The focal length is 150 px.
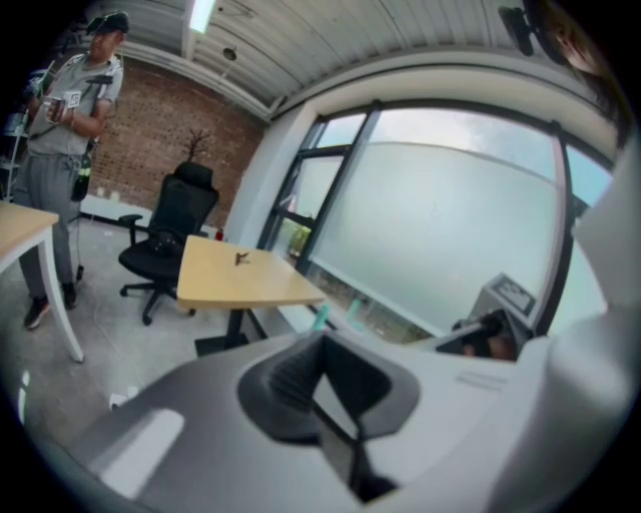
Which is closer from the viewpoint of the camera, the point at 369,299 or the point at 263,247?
the point at 369,299

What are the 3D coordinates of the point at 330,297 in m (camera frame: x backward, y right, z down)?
(-1.288, 0.068, 0.346)

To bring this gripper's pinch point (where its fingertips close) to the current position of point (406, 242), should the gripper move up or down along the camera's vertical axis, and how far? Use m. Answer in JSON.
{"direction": "up", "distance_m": 0.152}

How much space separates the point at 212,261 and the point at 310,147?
206.2 centimetres

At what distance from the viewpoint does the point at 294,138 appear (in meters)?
1.716

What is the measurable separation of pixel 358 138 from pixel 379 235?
3.237 feet

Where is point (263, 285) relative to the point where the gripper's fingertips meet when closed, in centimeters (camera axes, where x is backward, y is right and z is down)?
(-49.5, -25.2, 6.3)

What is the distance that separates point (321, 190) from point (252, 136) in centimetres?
201.9

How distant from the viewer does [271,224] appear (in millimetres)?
2026

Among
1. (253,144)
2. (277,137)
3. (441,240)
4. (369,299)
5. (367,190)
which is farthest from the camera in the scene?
(253,144)

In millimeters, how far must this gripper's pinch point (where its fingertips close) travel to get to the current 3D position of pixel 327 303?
1223

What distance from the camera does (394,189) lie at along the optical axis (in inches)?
41.38

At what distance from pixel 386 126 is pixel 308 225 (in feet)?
4.308

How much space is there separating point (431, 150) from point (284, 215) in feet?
5.335

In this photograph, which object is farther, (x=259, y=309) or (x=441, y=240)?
(x=259, y=309)

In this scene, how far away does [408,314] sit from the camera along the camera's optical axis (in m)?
0.879

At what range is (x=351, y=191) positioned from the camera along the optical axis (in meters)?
1.307

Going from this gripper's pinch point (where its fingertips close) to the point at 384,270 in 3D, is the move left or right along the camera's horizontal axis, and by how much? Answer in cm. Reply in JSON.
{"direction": "right", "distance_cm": 43.2}

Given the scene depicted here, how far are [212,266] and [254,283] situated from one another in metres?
0.195

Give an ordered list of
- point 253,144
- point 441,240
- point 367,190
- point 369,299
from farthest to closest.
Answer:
1. point 253,144
2. point 367,190
3. point 369,299
4. point 441,240

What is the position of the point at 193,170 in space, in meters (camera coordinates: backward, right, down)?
(-0.918, -1.055, -0.714)

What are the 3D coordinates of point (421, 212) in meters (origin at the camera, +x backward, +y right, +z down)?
(-0.906, 0.677, -0.306)

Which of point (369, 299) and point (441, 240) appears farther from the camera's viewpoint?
point (369, 299)

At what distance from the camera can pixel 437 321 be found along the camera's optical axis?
757 millimetres

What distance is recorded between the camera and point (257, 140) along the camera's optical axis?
2.285 m

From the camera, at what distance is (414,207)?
940 millimetres

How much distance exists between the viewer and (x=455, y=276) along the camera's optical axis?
732 millimetres
